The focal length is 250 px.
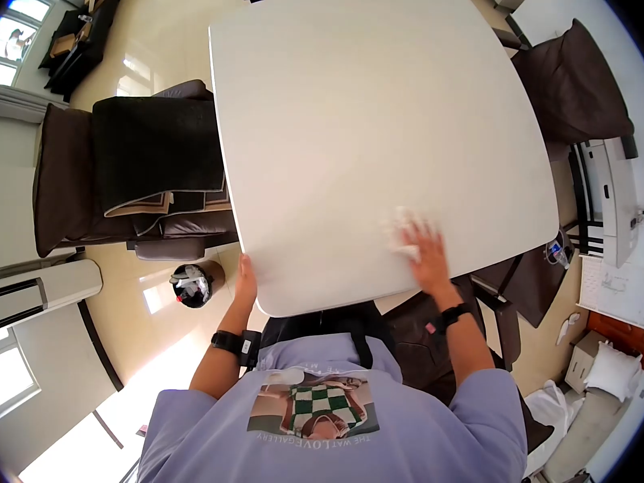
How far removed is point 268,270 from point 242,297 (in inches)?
6.00

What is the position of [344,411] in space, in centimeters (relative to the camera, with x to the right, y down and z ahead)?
(2.5, 17.7, 21.3)

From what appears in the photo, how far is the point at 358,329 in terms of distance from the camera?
0.486 meters

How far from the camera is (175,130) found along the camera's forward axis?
2.202ft

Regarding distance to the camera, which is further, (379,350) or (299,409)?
(379,350)

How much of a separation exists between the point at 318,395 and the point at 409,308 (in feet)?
2.532

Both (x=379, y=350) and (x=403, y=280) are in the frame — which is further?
(x=403, y=280)

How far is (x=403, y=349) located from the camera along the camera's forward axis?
2.813 ft

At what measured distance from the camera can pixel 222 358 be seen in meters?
0.369

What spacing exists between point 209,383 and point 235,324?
126 millimetres

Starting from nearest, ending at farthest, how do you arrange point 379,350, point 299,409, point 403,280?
point 299,409
point 379,350
point 403,280

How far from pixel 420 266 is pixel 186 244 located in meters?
0.650

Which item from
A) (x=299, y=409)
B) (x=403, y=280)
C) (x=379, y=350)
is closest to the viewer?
(x=299, y=409)

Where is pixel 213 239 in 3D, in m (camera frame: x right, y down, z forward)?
(-0.403, -0.009, 0.856)

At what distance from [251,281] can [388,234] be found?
1.045 ft

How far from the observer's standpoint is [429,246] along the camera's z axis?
537 millimetres

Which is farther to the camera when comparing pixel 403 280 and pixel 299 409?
pixel 403 280

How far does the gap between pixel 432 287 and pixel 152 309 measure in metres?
4.840

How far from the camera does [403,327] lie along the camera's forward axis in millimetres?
905

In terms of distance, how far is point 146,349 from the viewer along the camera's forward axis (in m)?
1.821

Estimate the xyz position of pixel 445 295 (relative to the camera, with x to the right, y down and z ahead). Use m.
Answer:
(0.268, 0.116, 0.478)

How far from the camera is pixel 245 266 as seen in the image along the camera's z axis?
495 millimetres

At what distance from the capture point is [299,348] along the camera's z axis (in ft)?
1.458
